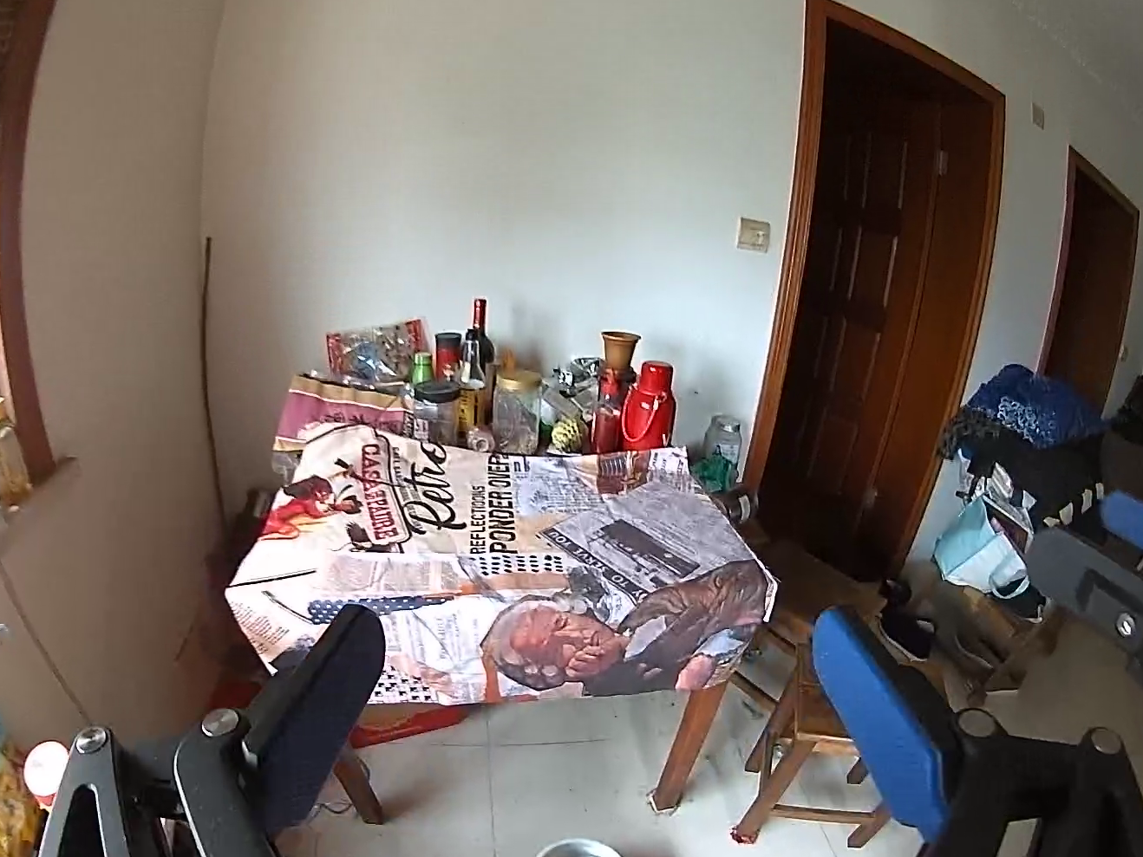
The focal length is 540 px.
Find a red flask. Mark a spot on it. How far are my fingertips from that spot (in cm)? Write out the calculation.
Where the fingertips would meet: pixel (598, 600), depth ≈ 13.1 cm
Red flask: pixel (652, 415), depth ≈ 102.6 cm
Ahead = object depth - fingertip depth = 102.6 - 13.1 = 89.5 cm
Right of the fingertips ≈ 10.3 cm
Down from the fingertips ≈ -12.3 cm
Total distance = sqrt(ahead^2 + right^2 + down^2) = sqrt(89.5^2 + 10.3^2 + (-12.3)^2) = 90.9 cm
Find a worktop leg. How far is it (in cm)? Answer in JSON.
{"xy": [689, 740], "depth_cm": 90.7}
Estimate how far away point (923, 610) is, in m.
1.703
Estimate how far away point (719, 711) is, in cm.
134.6
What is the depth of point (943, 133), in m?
1.392
